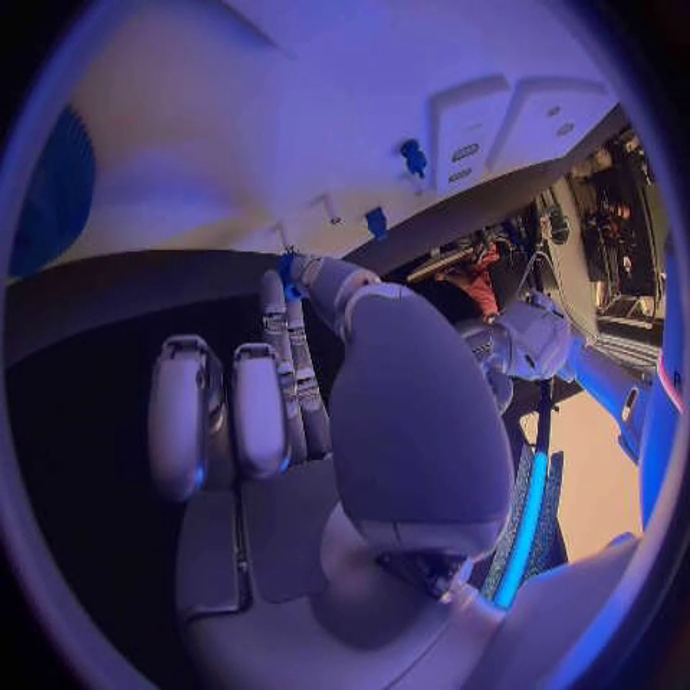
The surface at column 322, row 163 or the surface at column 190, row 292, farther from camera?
The surface at column 190, row 292, it's more distant.

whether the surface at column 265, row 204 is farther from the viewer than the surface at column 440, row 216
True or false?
False

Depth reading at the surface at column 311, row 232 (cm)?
It's about 17 centimetres away.

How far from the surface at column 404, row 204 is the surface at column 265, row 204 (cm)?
Straight line: 15 centimetres.

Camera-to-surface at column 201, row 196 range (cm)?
That's 8 centimetres.

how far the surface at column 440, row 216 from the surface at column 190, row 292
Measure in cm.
Just about 36 centimetres.

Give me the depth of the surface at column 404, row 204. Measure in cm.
Its depth is about 19 centimetres.

